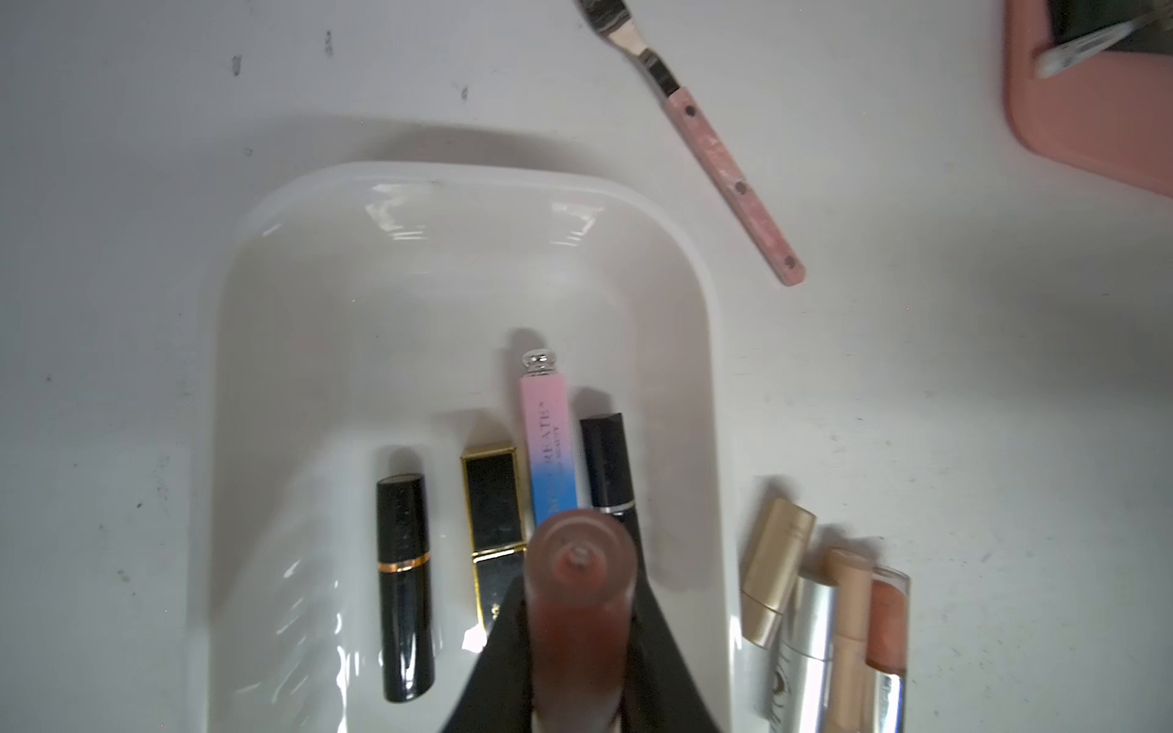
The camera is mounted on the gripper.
- Which direction, left or right in the image, do you nudge the round black tube at pixel [404, 589] to move it farther from the dark navy tube at pixel [608, 462]?
= left
- After swapping the round black tube at pixel [404, 589] with the frosted lipstick, is the round black tube at pixel [404, 589] on the right or left side of the frosted lipstick, as seen by the camera?
= right
- Would the pink-to-blue tube at pixel [548, 445] have a smaller row number than the round black tube at pixel [404, 589] in an image array where row 0 is the top?
= yes
